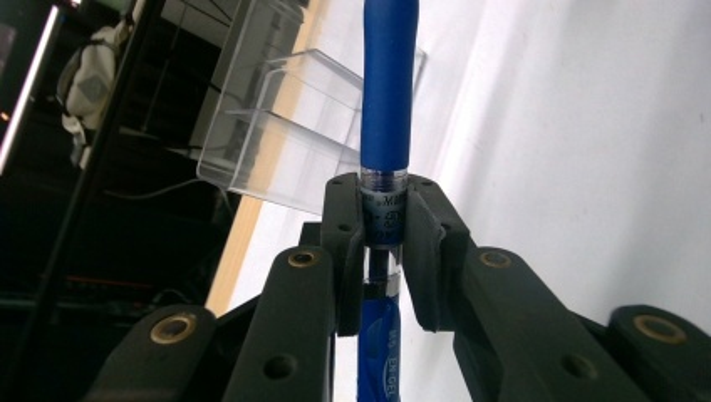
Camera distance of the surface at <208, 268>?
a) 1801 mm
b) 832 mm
a)
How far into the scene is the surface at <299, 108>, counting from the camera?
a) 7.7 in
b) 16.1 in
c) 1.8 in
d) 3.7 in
a)
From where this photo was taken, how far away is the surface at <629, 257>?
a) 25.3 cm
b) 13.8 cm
b)
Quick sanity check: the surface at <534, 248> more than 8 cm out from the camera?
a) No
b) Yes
b)
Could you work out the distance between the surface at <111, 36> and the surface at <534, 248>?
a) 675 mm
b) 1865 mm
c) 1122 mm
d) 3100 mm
c)
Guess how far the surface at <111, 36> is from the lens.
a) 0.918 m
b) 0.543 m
a)
